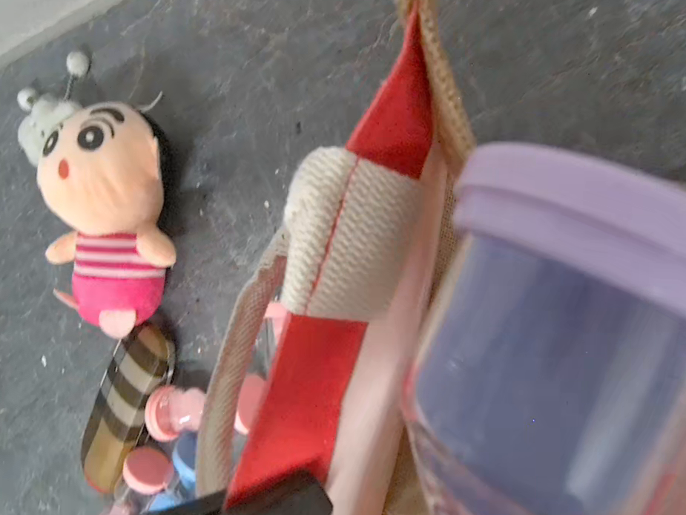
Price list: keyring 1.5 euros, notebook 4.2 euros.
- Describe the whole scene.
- A plush doll in a pink striped outfit lies on a dark grey, stone-like surface, with a striped case and small pink and blue objects near it. A red and cream fabric bag with a handle fills the middle. A clear container with a purple lid is close to the camera on the right.
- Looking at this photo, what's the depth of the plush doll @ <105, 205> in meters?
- 0.411 m
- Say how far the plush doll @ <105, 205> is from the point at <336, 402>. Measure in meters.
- 0.332 m
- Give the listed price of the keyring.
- 1.5 euros
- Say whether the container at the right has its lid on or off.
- The container's lid is on.
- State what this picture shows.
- The picture shows a plush doll, a red and cream bag, a container with a purple lid and some small items on a dark grey surface.
